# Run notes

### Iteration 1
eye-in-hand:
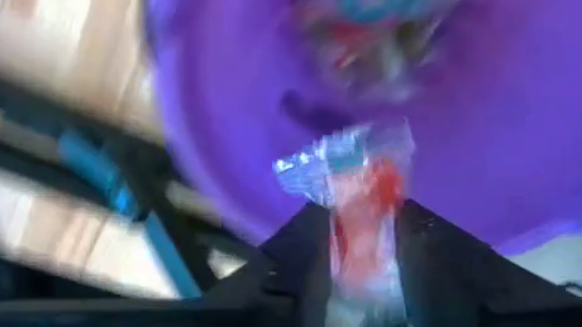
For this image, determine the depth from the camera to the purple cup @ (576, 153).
Approximately 15.0 cm.
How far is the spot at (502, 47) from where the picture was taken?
Approximately 19.0 cm.
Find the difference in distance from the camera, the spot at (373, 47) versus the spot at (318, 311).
Approximately 13.7 cm.
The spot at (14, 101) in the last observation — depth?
Approximately 27.6 cm.
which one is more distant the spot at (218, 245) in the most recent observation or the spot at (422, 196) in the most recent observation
The spot at (218, 245) in the most recent observation.

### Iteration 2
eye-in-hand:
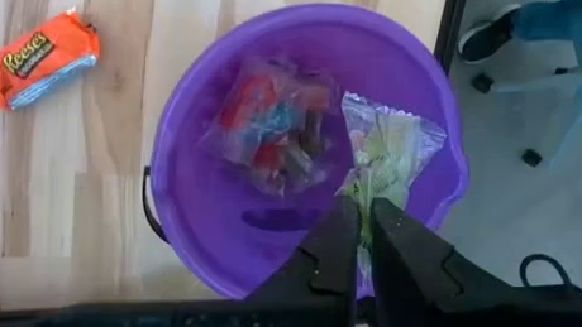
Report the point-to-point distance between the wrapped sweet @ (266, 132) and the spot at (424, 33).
Approximately 17.2 cm.
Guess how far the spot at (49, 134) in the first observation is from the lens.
Approximately 28.9 cm.
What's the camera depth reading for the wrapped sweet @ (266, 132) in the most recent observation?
Approximately 28.2 cm.
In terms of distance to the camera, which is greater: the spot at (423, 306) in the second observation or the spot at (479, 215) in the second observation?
The spot at (479, 215) in the second observation.
